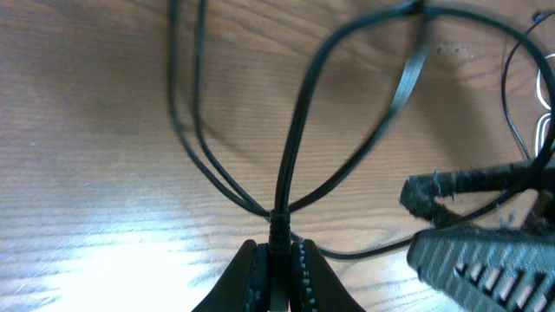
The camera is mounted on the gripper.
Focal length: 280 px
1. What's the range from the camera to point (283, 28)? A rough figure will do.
About 0.25 meters.
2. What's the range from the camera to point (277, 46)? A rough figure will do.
About 0.25 meters.
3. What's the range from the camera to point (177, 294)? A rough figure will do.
About 0.22 meters.
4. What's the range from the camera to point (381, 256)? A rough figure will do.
About 0.32 meters.
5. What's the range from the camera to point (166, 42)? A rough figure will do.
About 0.21 meters.
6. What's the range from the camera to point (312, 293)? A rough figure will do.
About 0.06 meters.
